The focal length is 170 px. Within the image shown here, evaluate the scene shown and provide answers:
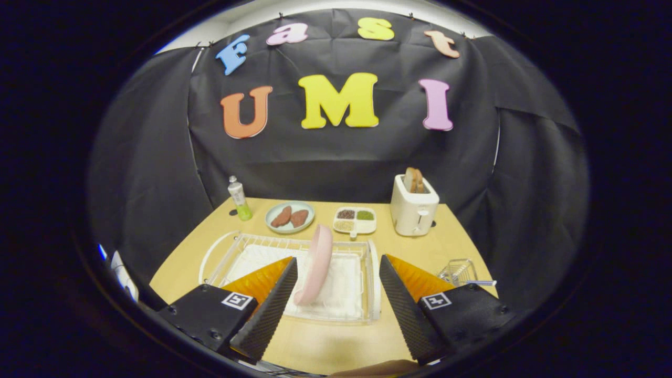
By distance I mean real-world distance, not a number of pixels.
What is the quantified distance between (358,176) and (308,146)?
0.947 ft

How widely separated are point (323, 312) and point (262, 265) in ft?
0.792

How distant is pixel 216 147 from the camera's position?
28.99 inches

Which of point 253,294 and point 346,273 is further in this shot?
point 346,273

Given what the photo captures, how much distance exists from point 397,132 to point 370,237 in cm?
53.4

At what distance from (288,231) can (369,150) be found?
20.67 inches

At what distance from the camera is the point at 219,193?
0.884m

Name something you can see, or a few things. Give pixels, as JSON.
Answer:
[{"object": "dish rack", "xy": [367, 310]}]

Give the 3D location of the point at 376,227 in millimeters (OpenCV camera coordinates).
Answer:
(124, 136, 575)

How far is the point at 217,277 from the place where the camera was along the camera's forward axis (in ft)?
1.070

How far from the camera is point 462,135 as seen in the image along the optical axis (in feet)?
2.157

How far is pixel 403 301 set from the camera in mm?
73

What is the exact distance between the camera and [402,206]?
0.511 m

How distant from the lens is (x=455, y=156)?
28.21 inches

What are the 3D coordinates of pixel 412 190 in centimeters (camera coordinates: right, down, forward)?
(24.2, -1.3, 53.8)

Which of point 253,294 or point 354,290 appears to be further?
point 354,290

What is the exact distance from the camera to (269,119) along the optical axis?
0.687 metres

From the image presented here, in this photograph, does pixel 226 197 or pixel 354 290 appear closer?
pixel 354 290
